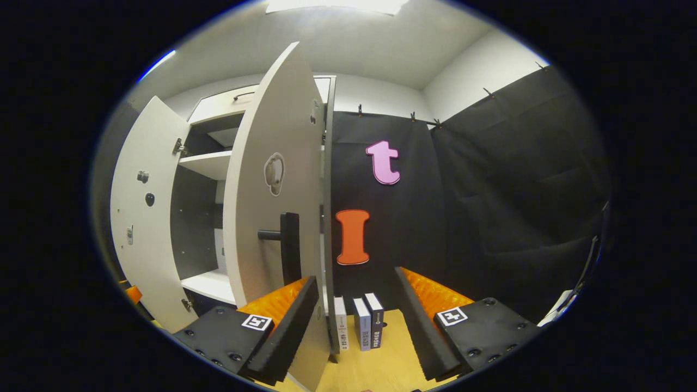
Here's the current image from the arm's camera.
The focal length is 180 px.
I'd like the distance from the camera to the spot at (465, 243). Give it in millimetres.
Close to 787 millimetres.
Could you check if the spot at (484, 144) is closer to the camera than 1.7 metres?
Yes.
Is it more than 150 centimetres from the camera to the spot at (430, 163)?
No.
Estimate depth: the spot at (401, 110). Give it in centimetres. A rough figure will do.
About 159 centimetres.
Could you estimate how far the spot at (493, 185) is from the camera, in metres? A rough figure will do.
Looks like 0.67 metres.
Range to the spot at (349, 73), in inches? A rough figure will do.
The depth is 69 inches.
